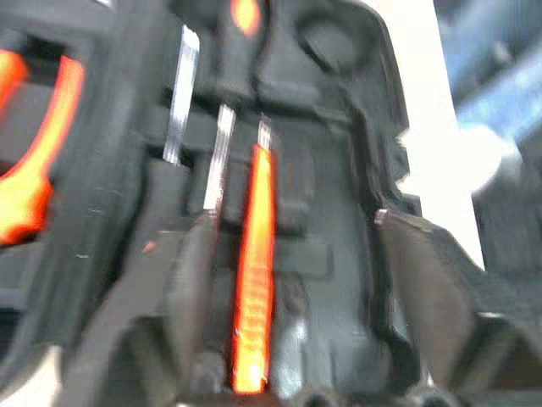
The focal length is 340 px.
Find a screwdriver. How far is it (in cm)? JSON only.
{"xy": [255, 275], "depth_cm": 13.4}
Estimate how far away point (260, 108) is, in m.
0.181
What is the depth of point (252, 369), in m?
0.121
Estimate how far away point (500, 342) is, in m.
0.060
